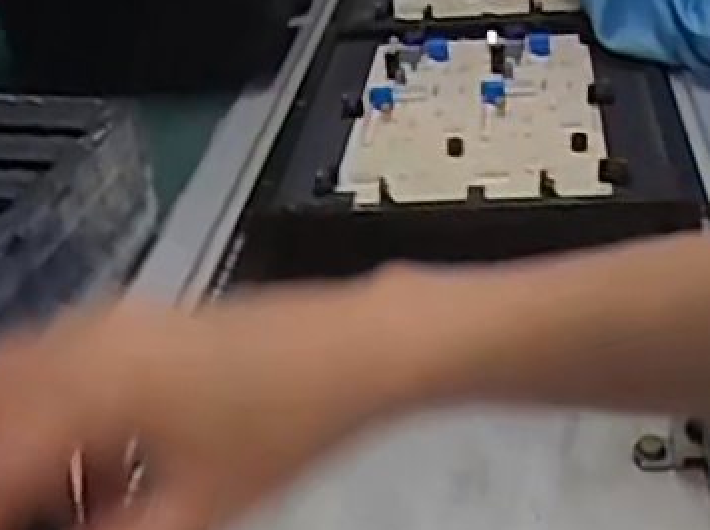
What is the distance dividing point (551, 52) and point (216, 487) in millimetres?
628

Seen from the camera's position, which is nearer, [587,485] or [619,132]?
[587,485]

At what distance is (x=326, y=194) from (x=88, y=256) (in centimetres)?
17.2

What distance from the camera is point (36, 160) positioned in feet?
1.877

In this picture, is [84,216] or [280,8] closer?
[84,216]

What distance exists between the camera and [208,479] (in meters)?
0.310

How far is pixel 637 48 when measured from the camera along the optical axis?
817 millimetres

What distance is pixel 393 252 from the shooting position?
67.0 cm

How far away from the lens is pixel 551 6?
37.28 inches

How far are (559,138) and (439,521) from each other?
0.286 metres

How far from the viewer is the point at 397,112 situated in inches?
32.14

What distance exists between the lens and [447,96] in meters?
0.828

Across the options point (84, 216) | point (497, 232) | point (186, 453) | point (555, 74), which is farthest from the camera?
point (555, 74)

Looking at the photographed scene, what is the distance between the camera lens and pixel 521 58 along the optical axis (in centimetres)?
86.5

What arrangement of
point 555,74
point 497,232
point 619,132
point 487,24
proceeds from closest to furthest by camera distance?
point 497,232, point 619,132, point 555,74, point 487,24

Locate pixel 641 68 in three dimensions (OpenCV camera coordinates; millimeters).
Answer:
(212, -146, 818)

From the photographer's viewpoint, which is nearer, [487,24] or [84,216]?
[84,216]

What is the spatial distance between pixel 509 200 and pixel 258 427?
0.400m

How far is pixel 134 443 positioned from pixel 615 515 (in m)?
0.351

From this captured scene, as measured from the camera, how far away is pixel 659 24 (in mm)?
793

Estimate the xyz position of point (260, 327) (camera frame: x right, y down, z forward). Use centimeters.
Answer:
(-2.5, 1.7, 30.1)

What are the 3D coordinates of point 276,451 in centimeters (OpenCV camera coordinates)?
(-2.2, 5.2, 31.1)

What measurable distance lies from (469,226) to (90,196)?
22.1 centimetres
